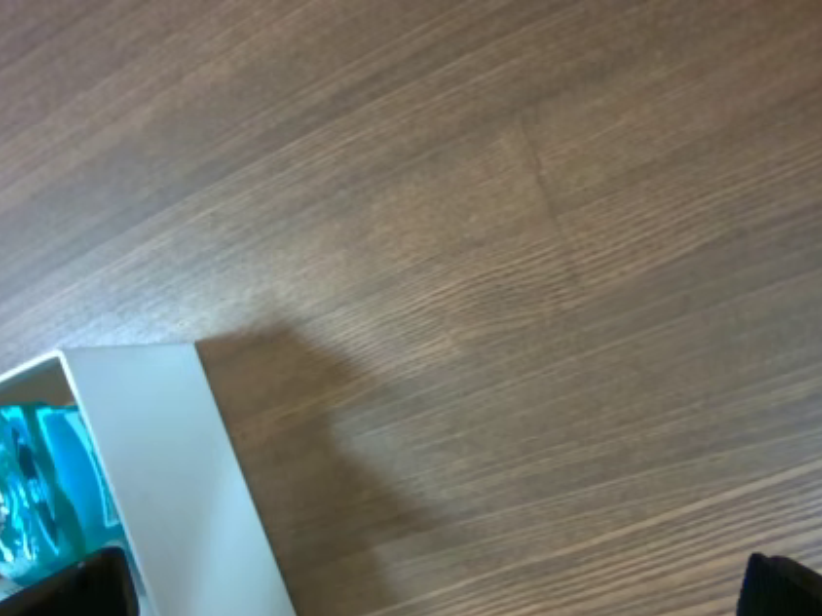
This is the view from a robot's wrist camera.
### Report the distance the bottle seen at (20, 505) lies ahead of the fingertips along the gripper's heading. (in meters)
I'd say 0.131 meters.

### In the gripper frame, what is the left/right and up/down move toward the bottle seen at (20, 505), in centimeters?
The gripper should go 17.6 centimeters to the left and 9.2 centimeters down.

